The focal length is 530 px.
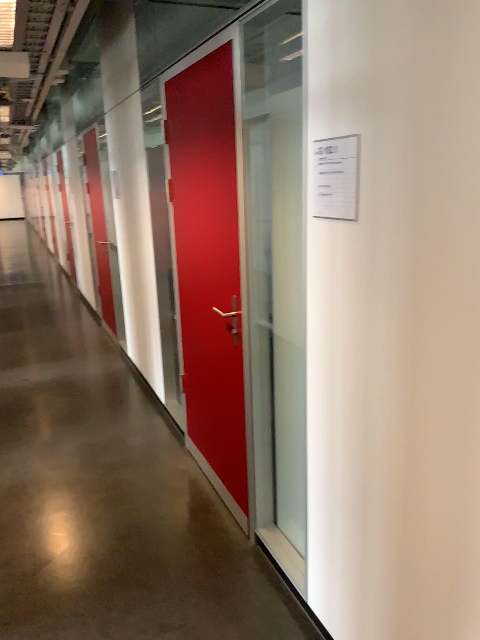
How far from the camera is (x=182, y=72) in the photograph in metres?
2.53

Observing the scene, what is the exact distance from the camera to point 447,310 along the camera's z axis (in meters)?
1.12

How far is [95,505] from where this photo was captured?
8.96 feet

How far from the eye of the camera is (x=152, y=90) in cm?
340

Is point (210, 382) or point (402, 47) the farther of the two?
point (210, 382)

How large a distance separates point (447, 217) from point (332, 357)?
0.63 metres

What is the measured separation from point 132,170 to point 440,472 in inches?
123

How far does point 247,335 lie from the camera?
2.16m

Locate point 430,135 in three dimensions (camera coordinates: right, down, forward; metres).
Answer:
(0.40, -0.37, 1.11)

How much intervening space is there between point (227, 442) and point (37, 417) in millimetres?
1797

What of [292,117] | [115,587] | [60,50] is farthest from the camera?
[60,50]

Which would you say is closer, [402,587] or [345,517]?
[402,587]

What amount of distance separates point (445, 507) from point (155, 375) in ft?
9.84

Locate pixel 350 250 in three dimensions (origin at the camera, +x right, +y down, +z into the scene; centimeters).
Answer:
(30, -17, 144)

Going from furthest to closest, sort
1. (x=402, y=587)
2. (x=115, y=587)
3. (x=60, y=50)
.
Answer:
(x=60, y=50) > (x=115, y=587) > (x=402, y=587)

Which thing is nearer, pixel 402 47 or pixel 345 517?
pixel 402 47

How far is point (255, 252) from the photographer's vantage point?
6.74 feet

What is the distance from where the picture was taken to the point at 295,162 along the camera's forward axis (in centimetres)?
190

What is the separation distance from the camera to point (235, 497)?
2.63m

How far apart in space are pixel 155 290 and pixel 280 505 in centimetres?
190

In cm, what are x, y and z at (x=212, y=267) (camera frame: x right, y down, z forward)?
(-12, -21, 249)

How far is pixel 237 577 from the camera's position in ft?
7.25

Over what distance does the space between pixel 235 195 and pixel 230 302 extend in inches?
18.4
